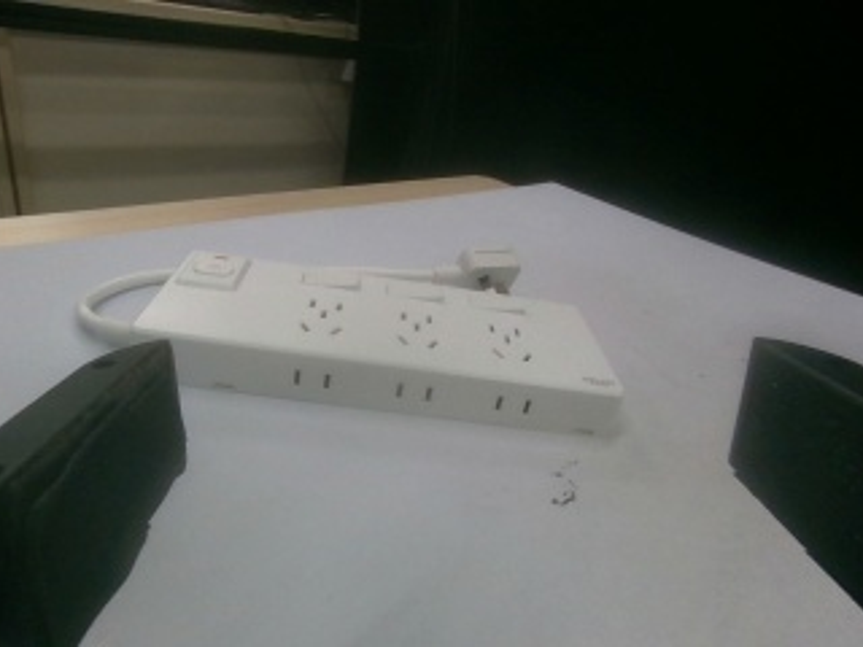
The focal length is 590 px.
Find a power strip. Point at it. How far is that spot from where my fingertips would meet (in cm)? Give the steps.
Where the fingertips would meet: at (452, 357), depth ≈ 11.2 cm
Power strip: at (333, 335), depth ≈ 25.8 cm
Ahead = object depth - fingertip depth = 25.8 - 11.2 = 14.6 cm
Right of the fingertips ≈ -3.9 cm
Down from the fingertips ≈ -0.1 cm
Straight-line distance = sqrt(ahead^2 + right^2 + down^2) = sqrt(14.6^2 + (-3.9)^2 + (-0.1)^2) = 15.1 cm
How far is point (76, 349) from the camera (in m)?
0.258
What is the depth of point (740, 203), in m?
0.834
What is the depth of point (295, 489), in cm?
20.8
